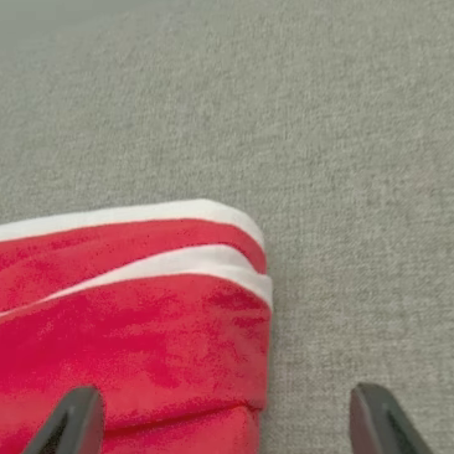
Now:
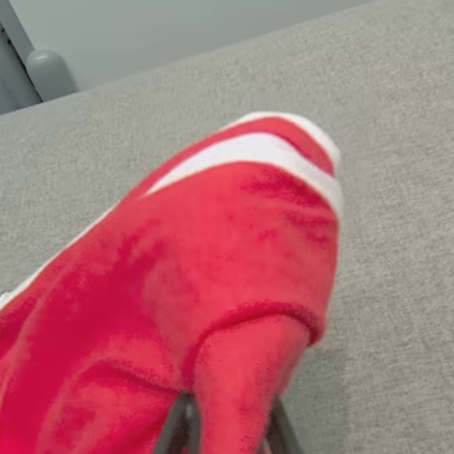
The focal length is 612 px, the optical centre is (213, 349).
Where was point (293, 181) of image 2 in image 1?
moved
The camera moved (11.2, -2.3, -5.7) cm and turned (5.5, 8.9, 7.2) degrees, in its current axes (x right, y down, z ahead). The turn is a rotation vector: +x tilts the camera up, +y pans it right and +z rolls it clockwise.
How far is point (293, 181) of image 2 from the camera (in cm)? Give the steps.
Same point in image 1: it moved, so can't triangulate
Depth ≈ 10.3 cm
